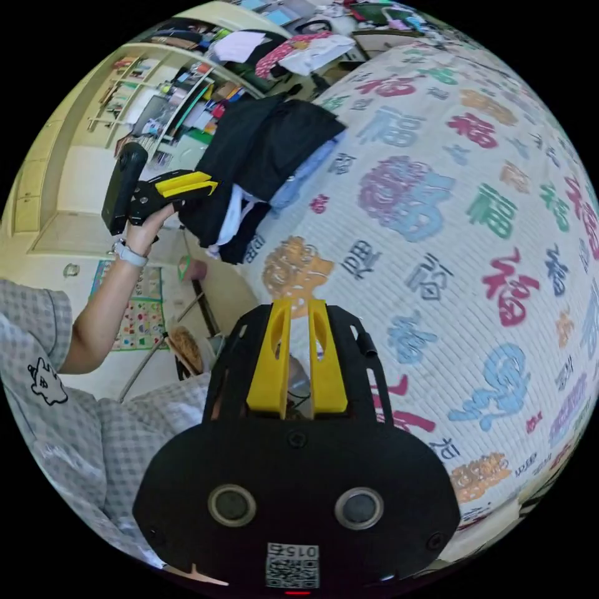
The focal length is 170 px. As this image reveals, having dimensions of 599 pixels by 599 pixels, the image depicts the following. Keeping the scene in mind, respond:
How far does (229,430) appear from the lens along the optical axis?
45mm

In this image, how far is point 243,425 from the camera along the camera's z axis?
4.7 centimetres

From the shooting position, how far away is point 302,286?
0.268 meters

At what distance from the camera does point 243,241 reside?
0.335m

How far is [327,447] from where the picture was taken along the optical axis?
0.042m

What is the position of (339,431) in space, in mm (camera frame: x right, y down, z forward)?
(12, 40, 46)

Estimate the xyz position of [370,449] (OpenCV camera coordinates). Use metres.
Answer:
(0.021, 0.045, 0.040)

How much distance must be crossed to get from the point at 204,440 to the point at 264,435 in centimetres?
2.1

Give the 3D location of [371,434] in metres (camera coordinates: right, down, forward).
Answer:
(0.022, 0.042, 0.044)

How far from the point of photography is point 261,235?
1.108ft

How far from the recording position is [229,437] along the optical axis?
43 millimetres

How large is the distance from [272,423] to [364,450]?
3.0 cm

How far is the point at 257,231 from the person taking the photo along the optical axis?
0.333m

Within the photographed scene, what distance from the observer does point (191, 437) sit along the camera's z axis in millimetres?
41
